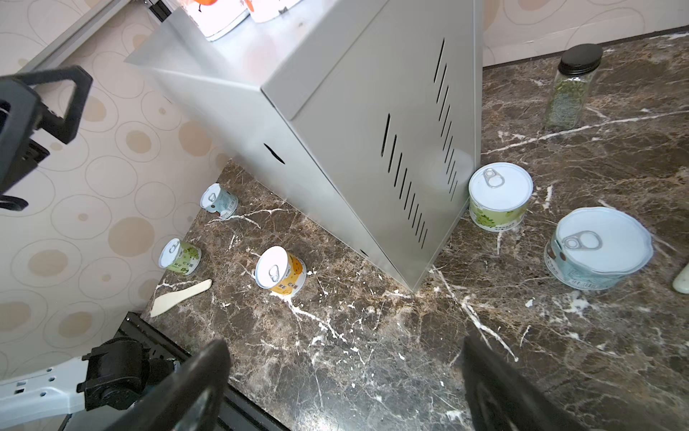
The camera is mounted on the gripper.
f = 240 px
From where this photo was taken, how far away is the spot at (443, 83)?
0.210 m
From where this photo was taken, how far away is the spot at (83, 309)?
0.608 m
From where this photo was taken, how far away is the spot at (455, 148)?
0.283 m
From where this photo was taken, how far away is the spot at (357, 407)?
0.340 m
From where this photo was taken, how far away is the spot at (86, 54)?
0.582 m
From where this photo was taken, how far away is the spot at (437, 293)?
0.362 m
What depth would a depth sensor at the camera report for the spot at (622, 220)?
0.260 m
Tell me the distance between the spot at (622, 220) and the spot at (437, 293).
0.218 m
